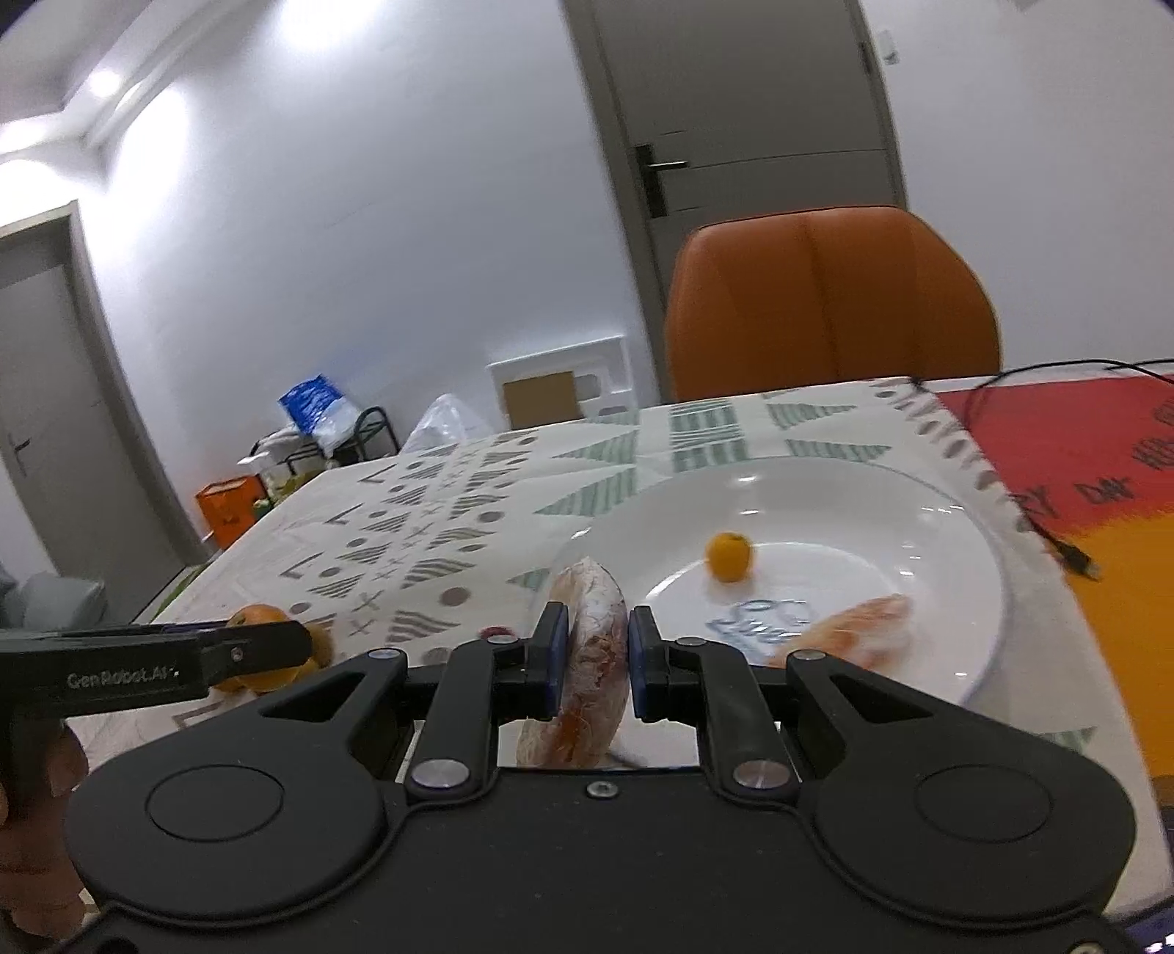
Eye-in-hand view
If this photo were placed immediately to the left of another photo, would the white plate at pixel 918,507 be closer to the join than to this photo's outer edge?
yes

With focus locked on the peeled pomelo segment, does the small orange fruit at pixel 728,557 sit behind the focus or in front of the focus?
behind the focus

